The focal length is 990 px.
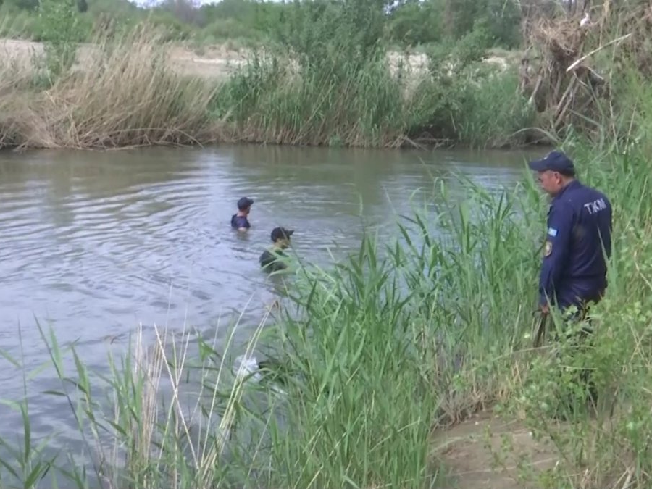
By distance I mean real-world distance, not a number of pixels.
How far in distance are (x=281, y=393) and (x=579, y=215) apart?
6.90 ft

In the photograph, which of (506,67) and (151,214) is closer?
(151,214)

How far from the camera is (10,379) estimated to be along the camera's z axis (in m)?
6.92

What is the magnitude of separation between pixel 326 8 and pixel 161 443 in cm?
2079

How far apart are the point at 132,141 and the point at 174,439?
17.9 m

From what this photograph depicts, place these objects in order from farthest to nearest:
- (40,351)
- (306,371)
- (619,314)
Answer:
1. (40,351)
2. (306,371)
3. (619,314)

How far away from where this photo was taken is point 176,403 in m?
4.91

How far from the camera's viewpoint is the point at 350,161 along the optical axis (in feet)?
66.3

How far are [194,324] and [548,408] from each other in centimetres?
459

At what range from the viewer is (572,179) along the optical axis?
20.4 feet

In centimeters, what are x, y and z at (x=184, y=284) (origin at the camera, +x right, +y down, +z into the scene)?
(-140, 39, 984)

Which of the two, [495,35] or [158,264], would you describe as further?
[495,35]

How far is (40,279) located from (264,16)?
16.0 m

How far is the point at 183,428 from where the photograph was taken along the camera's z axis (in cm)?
515

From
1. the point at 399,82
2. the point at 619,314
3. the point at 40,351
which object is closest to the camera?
the point at 619,314

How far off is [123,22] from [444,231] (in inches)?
721

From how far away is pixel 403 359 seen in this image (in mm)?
5582

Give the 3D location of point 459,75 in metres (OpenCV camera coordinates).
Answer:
(3.29, -4.16, 24.33)

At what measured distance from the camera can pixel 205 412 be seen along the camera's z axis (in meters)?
5.44

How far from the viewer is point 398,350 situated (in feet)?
18.3

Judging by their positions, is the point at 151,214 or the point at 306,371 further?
the point at 151,214

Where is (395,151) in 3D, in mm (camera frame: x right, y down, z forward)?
(1585, -2102, 22409)

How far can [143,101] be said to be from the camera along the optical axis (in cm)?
2162
